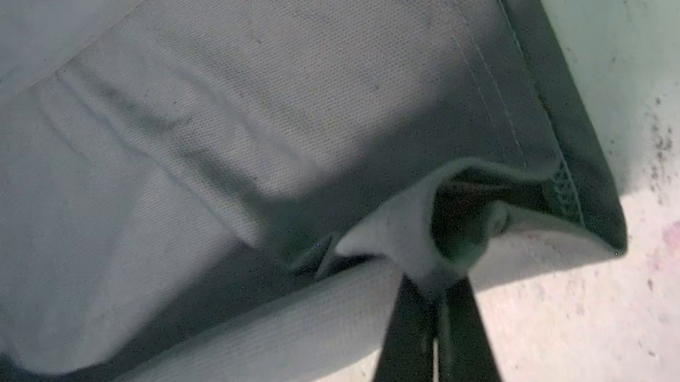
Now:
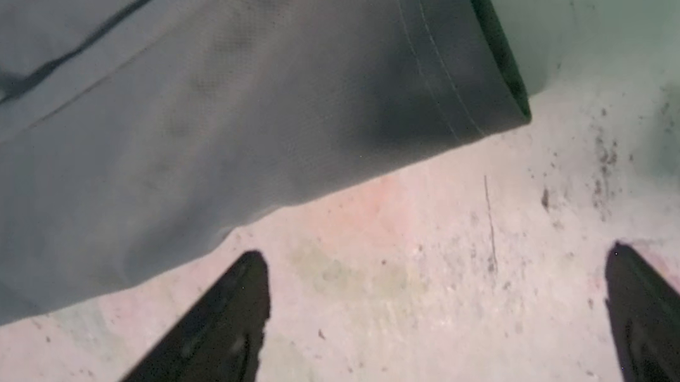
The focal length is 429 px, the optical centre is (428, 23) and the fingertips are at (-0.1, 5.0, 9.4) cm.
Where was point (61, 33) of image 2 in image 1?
[156, 48]
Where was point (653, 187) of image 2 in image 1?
out of view
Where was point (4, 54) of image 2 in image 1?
[104, 67]
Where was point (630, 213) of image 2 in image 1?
out of view
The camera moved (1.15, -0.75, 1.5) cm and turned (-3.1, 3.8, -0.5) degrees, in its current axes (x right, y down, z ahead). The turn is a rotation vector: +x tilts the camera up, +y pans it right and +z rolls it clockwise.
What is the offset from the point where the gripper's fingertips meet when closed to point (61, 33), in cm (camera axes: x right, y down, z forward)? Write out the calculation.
Same point in image 1: (156, 48)
Lens distortion: small
With the camera's turn undone = (156, 48) rotated by (3.1, -3.8, 0.5) degrees = (115, 23)
Parallax in x = 115 - 61 = 54 px
Pixels from centre = 115 - 428 = -313 px
Depth = (focal length × move right - pixels from centre × move ahead) / parallax = (429 × 1.15 - (-313) × 1.5) / 54 = (493.35 - (-469.5)) / 54 = 962.85 / 54 = 17.8 cm
Right of the camera = (x - centre x) × depth / focal length = (61 - 428) × 17.8 / 429 = -15.2 cm
Down from the camera = (y - centre y) × depth / focal length = (33 - 23) × 17.8 / 429 = 0.4 cm
Offset = (right, down, depth) - fingertips = (-15.2, 0.4, 17.8) - (-0.1, 5.0, 9.4) = (-15.1, -4.6, 8.4) cm
Would the fingertips close on that exact spot? no
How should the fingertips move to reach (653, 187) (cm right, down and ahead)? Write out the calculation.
Same point in image 1: out of view, so can't triangulate
Depth by eye ≈ 11.4 cm
Right of the camera ≈ 6.0 cm
Down from the camera ≈ 4.1 cm
Offset = (right, down, depth) - fingertips = (6.0, 4.1, 11.4) - (-0.1, 5.0, 9.4) = (6.1, -0.9, 2.0) cm
Would the fingertips close on that exact spot? no
